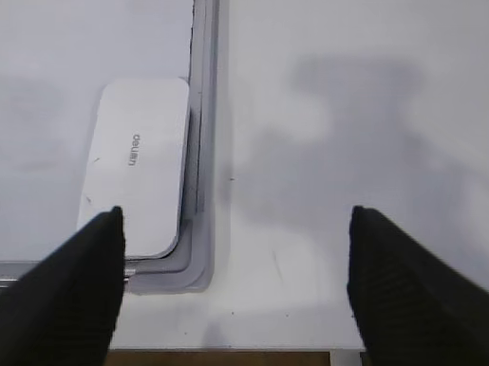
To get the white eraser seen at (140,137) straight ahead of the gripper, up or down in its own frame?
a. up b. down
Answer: b. down
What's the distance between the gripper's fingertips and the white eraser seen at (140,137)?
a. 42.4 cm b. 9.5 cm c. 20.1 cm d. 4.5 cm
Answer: c. 20.1 cm
